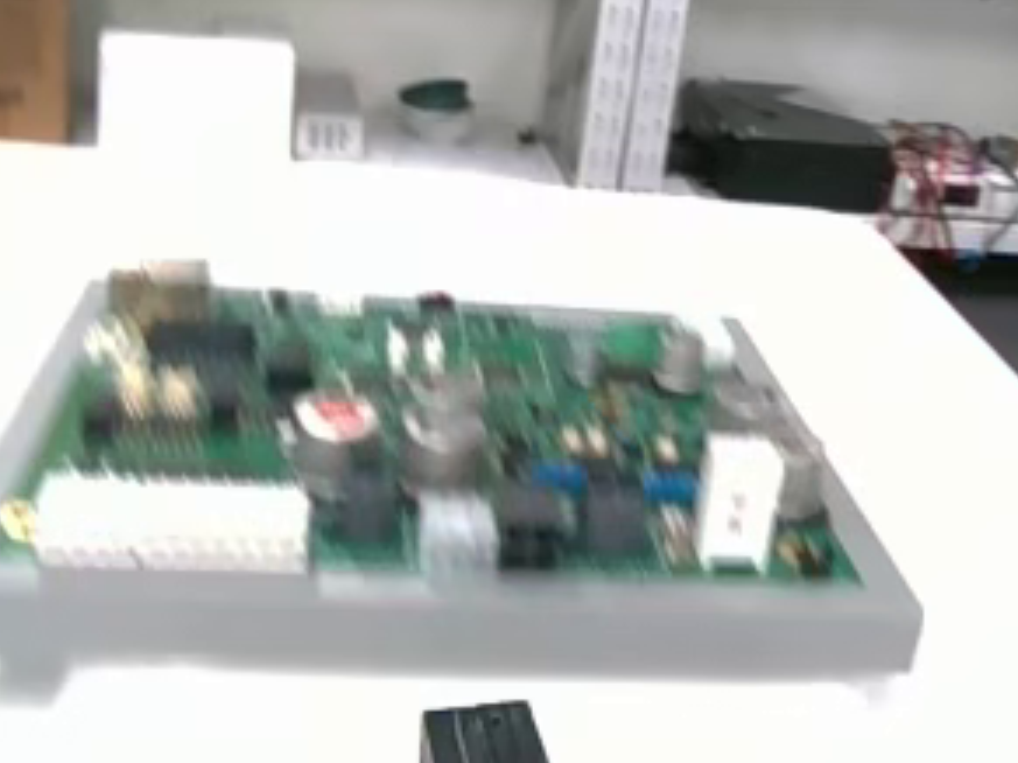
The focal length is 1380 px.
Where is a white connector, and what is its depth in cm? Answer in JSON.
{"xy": [71, 519], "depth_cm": 27.4}
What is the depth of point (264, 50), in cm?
267.1
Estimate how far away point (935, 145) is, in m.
3.05
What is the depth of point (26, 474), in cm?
29.7
